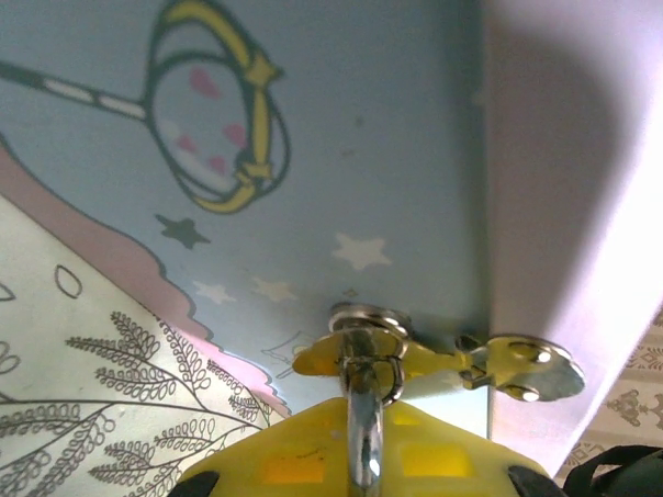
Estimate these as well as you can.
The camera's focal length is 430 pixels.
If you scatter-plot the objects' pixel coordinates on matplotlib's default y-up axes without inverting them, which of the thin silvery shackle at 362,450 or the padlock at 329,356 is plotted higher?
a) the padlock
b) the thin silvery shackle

b

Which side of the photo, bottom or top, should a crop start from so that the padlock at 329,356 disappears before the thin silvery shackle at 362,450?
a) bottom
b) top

b

